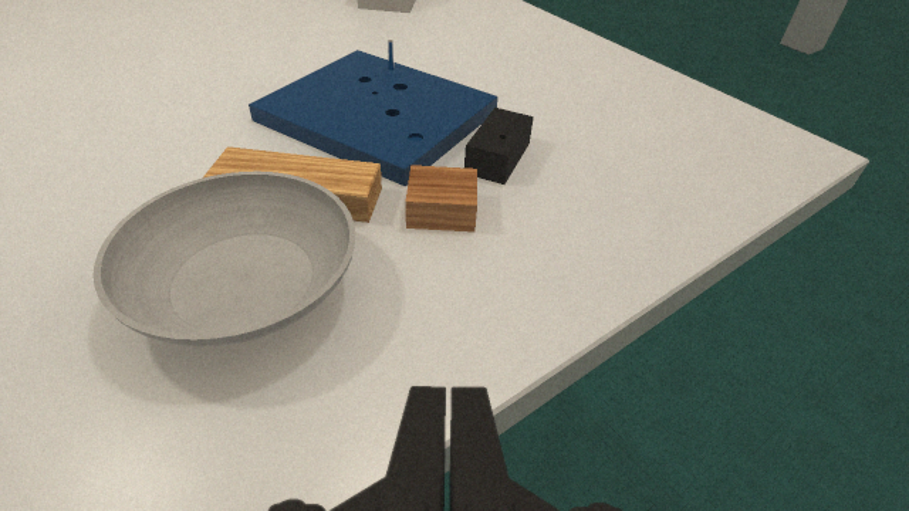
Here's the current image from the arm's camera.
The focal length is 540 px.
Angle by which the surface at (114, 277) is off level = 61 deg
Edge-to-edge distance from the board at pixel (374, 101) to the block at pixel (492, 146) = 1.5 cm
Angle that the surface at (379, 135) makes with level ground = 0 deg
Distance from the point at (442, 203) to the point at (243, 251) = 12.1 cm
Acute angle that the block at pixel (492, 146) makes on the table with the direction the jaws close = 68 deg
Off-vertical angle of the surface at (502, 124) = 90 deg
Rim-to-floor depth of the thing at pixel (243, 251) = 2.8 cm
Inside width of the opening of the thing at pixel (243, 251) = 12.0 cm
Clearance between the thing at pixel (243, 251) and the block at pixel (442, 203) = 4.2 cm
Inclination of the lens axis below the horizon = 43 deg
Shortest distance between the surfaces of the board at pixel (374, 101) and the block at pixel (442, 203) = 0.7 cm
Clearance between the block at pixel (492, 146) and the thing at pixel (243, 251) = 11.0 cm
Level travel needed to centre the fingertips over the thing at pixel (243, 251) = 18.9 cm
